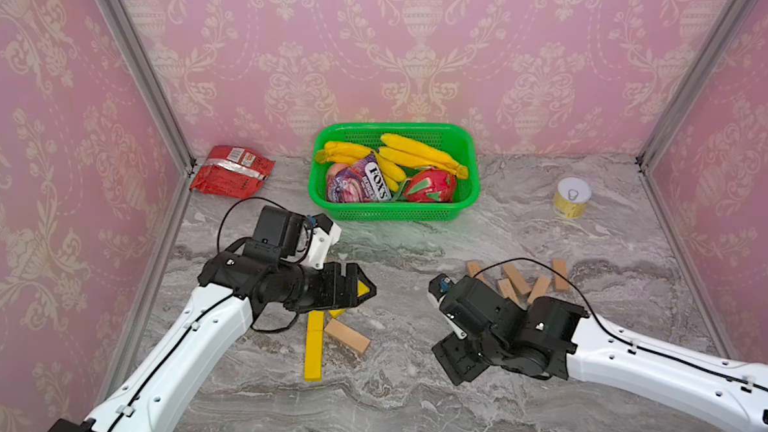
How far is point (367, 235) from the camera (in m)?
1.086
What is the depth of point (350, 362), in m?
0.905
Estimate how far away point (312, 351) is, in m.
0.906
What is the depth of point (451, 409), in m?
0.849
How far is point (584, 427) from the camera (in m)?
0.830
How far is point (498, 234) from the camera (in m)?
1.089
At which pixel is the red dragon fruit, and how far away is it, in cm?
(436, 186), 105.9 cm
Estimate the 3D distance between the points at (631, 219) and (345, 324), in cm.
70.1
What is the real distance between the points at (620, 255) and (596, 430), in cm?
38.9
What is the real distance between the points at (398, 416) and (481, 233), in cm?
43.7
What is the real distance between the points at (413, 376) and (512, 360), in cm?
36.8
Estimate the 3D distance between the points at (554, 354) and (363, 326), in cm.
49.2
